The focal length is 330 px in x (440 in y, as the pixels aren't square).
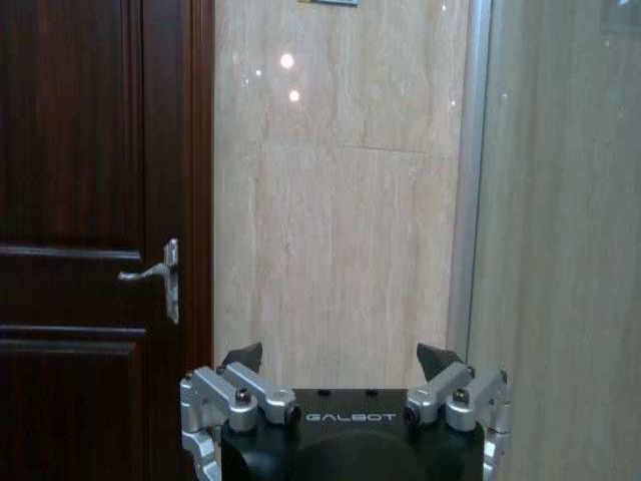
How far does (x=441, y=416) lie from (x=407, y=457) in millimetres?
27

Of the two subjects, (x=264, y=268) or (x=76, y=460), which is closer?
(x=264, y=268)

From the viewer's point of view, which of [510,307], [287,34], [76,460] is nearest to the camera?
[287,34]

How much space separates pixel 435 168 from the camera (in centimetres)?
66.1

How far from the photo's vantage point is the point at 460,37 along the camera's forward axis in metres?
0.639

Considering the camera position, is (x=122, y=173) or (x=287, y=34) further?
(x=122, y=173)

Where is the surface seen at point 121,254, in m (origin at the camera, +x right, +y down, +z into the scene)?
(-0.457, 0.010, 0.729)

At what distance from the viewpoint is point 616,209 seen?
0.703 metres

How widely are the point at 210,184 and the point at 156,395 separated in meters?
0.419

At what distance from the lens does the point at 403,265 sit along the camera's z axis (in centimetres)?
67.7

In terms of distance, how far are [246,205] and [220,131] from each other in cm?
11.7

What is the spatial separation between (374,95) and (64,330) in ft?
2.576

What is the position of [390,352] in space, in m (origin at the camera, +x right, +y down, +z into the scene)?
(0.140, 0.166, 0.694)

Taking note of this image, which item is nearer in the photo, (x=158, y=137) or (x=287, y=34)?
(x=287, y=34)

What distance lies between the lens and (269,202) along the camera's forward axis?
645 millimetres

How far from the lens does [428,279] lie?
0.683m

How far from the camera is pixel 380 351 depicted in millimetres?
692

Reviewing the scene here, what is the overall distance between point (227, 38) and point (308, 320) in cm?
44.1

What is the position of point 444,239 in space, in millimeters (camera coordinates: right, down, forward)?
(249, -13, 677)

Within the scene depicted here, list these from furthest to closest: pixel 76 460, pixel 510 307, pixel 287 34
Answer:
pixel 76 460, pixel 510 307, pixel 287 34

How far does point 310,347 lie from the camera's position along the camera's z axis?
68.0 cm

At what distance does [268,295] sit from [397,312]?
0.881ft

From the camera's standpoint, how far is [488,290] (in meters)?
0.668
